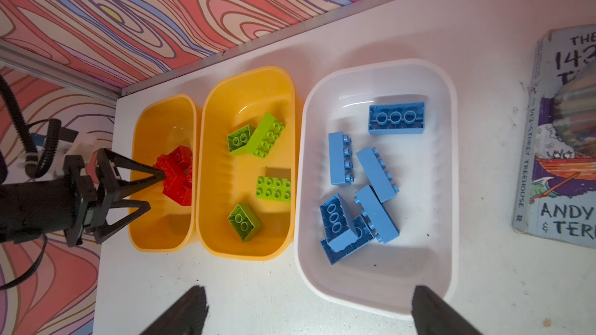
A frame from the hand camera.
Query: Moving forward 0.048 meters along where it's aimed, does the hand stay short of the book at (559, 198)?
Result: yep
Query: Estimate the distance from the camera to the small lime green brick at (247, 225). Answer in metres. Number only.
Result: 0.341
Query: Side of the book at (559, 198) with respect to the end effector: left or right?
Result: right
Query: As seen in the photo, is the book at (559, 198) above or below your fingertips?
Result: above
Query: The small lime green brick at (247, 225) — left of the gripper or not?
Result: yep
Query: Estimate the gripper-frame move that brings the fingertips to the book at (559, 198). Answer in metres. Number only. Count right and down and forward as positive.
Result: 0.238, 0.028, 0.111
